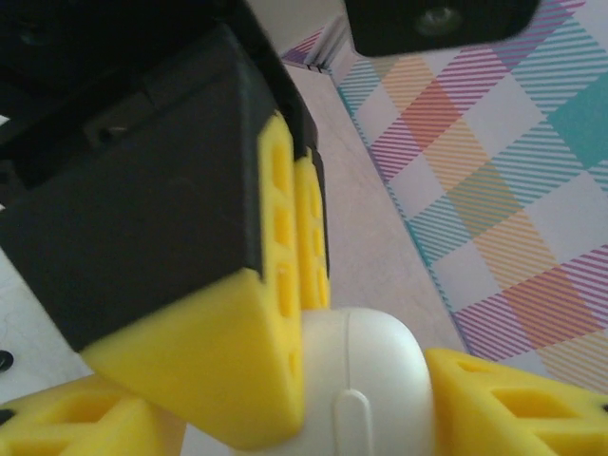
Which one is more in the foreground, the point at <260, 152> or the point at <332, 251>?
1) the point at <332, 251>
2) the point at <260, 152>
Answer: 2) the point at <260, 152>
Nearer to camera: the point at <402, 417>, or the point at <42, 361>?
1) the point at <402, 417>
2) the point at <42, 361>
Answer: 1) the point at <402, 417>
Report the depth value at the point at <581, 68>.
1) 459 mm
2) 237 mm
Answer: 1) 459 mm
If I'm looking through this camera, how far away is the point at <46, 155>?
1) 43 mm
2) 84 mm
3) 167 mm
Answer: 2) 84 mm
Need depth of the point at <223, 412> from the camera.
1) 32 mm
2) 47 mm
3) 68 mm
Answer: 3) 68 mm
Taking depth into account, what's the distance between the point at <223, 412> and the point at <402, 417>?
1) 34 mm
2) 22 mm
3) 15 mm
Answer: 1) 34 mm
